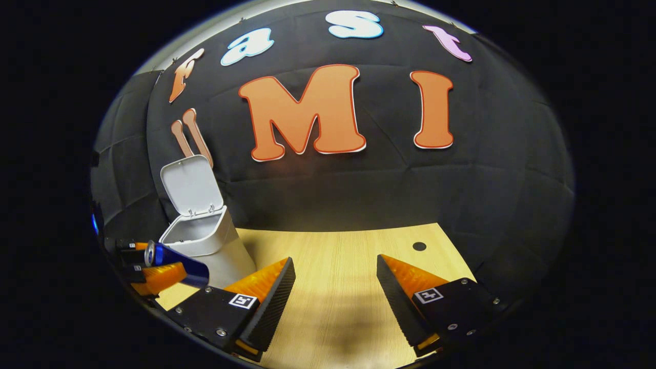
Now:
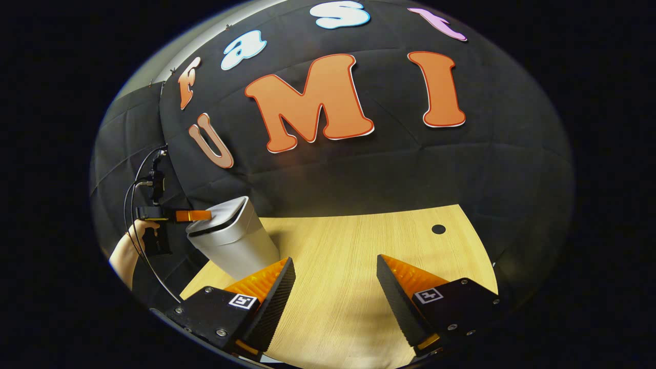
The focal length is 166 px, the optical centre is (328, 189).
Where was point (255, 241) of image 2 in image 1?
[233, 254]
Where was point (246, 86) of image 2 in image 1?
[241, 86]
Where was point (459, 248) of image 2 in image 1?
[441, 264]
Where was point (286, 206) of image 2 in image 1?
[263, 218]
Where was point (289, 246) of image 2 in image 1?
[266, 261]
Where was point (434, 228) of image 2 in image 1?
[415, 246]
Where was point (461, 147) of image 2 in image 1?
[446, 168]
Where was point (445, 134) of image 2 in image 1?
[432, 155]
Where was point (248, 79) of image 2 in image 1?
[245, 78]
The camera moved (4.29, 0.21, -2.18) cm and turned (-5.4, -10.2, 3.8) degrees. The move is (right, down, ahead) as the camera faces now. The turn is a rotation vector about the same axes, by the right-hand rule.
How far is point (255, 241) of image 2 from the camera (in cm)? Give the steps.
Match in image 1: (233, 254)
Lens distortion: too large to triangulate
Depth by eye: about 43.4 cm
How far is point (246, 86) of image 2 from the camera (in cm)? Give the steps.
Match in image 1: (241, 86)
Lens distortion: too large to triangulate
Depth by eye: about 40.8 cm
